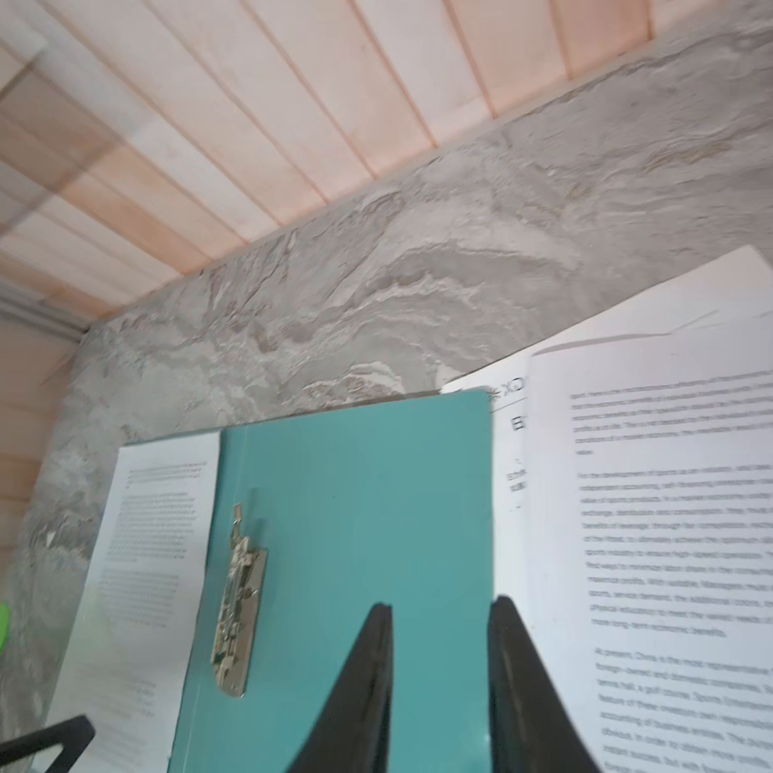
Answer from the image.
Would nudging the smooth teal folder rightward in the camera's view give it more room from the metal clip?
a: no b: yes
b
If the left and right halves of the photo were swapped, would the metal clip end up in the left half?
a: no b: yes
a
